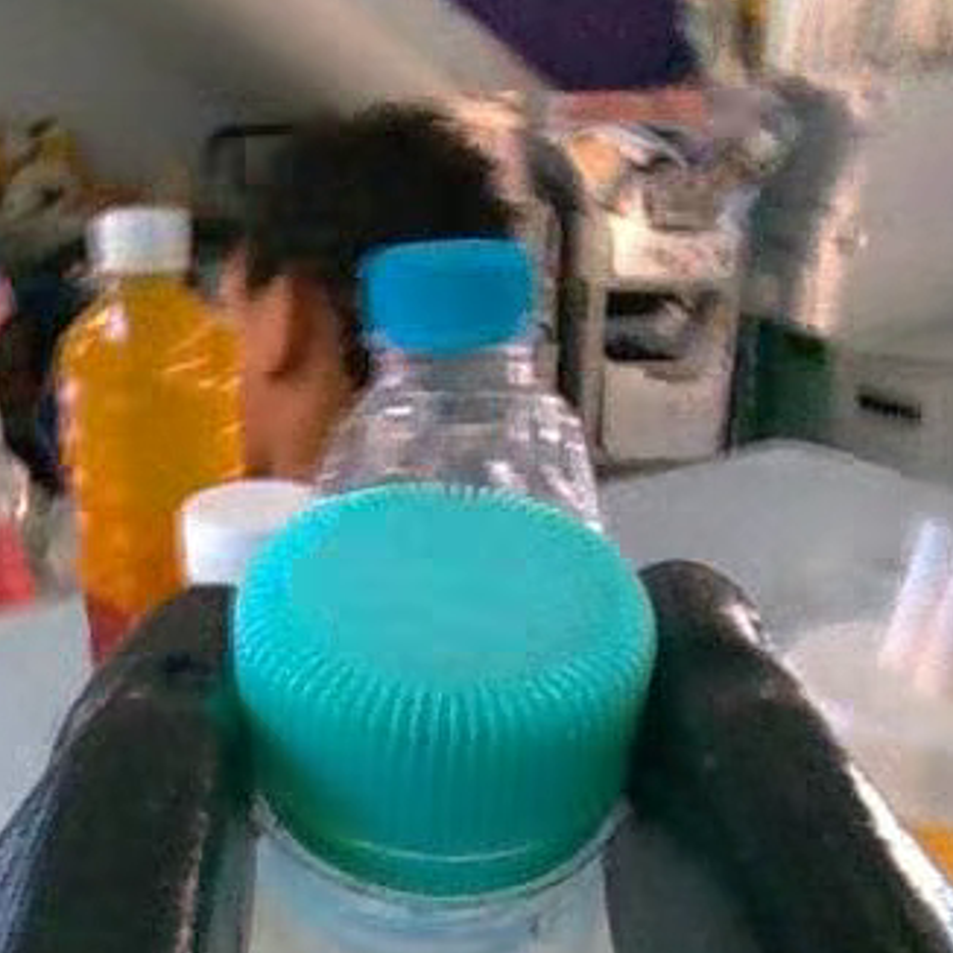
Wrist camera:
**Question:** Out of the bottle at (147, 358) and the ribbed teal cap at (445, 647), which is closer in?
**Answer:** ribbed teal cap

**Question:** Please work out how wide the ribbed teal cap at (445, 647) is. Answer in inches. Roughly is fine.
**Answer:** 1

